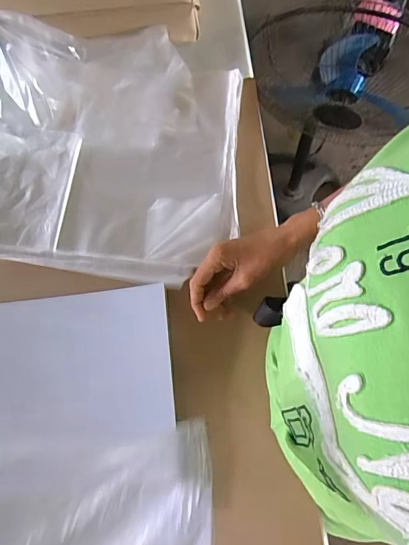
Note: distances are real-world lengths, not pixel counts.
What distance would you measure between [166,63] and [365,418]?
601 millimetres

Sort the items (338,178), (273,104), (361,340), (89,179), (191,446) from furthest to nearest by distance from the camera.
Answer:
(338,178) > (273,104) > (89,179) > (191,446) > (361,340)

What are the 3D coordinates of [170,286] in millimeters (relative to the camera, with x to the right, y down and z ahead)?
(-42, 20, 510)

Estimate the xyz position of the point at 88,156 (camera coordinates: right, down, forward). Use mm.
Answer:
(-159, -157, 573)

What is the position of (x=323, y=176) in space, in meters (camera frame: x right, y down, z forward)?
(0.435, -0.343, 1.516)

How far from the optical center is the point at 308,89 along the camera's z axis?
3.085 ft

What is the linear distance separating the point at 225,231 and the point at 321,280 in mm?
285

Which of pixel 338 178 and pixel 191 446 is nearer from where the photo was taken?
pixel 191 446

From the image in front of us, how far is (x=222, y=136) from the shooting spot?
1.911 feet

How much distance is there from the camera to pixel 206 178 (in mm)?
563

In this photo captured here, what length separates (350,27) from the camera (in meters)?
0.796

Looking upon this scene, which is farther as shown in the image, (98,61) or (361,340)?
(98,61)

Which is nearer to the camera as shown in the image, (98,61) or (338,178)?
(98,61)

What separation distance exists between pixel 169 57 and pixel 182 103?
0.090 metres

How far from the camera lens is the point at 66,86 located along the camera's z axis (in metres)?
0.622

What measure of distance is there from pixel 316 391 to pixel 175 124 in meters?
0.449

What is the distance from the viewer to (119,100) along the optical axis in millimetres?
605

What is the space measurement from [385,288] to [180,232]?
0.348 meters

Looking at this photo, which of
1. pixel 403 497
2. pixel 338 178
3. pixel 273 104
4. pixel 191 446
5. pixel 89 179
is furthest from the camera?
pixel 338 178

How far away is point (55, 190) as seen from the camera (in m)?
0.556

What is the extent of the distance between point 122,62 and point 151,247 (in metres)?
0.304

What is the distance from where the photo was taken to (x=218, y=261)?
0.445 metres

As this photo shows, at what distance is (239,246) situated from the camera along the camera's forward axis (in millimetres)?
446
